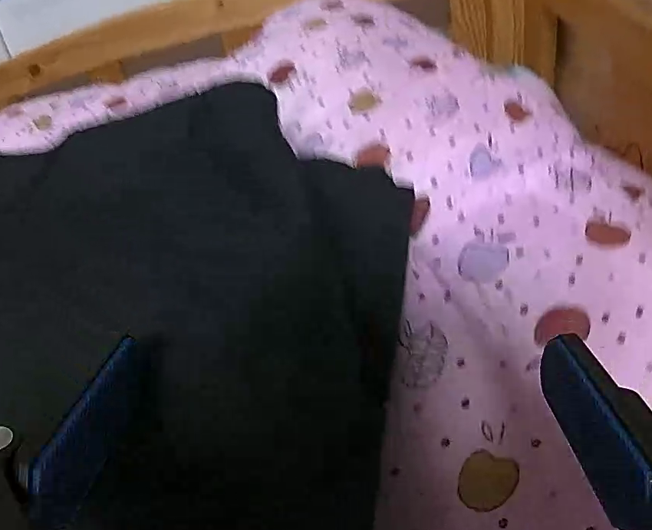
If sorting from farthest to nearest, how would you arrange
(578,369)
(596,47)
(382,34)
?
(596,47) → (382,34) → (578,369)

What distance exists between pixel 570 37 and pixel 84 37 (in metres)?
0.561

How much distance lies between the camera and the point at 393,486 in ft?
0.373

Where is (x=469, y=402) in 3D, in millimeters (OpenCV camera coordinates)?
(39, 39, 123)

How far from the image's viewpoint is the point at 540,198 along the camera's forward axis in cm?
16.4

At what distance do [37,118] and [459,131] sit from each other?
0.328 m

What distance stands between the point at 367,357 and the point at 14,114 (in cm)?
38.2

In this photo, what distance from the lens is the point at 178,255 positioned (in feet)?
0.472

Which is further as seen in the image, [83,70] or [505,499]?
[83,70]

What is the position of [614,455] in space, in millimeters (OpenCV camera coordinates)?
(53, 38, 71)

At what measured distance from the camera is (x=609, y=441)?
2.91 inches

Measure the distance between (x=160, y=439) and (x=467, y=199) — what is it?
133 mm

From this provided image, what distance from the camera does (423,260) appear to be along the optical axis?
159 millimetres

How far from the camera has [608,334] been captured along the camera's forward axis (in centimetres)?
12.0

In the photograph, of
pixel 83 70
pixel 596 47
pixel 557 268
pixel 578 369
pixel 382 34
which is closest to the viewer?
pixel 578 369

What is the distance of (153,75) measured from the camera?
1.148 feet

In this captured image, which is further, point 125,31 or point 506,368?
point 125,31

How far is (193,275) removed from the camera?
0.138 m

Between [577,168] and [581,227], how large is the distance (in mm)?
36

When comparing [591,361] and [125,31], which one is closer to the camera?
[591,361]

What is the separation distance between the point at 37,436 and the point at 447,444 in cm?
9.7

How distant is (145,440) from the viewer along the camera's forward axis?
0.105 m

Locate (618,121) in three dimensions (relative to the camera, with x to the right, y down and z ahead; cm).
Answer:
(25.7, -11.8, 34.4)
